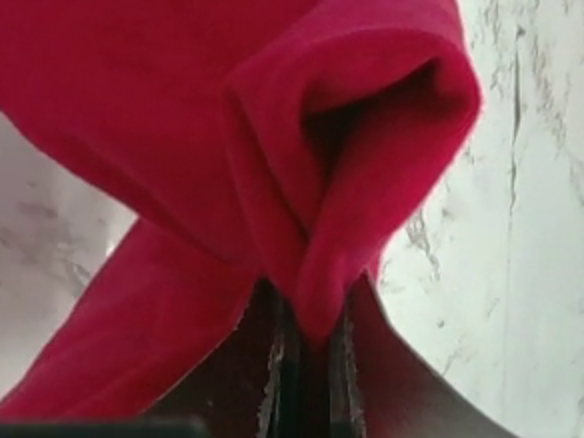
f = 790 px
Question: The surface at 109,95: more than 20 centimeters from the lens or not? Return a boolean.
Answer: false

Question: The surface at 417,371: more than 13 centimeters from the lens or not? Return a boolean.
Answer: false

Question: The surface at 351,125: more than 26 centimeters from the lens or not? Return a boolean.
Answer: false

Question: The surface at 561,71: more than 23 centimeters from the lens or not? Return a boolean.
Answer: true

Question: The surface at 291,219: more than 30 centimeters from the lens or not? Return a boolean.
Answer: false

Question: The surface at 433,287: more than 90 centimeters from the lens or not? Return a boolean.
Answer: false

